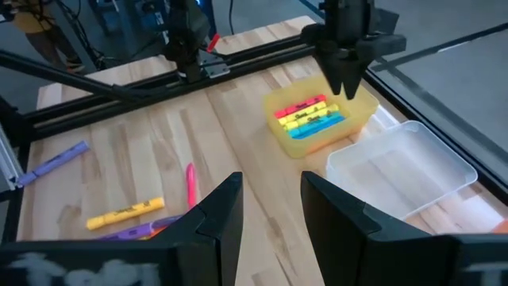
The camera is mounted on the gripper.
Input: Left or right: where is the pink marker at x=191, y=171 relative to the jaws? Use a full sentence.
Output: To reach the pink marker at x=191, y=171, the hand has to go left.
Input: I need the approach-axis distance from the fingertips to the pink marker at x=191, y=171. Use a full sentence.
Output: To be level with the pink marker at x=191, y=171, the gripper must still advance 31.4 cm.
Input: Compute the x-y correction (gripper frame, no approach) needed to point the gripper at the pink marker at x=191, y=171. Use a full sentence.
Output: It's 11.8 cm to the left and 15.6 cm down in the gripper's frame.
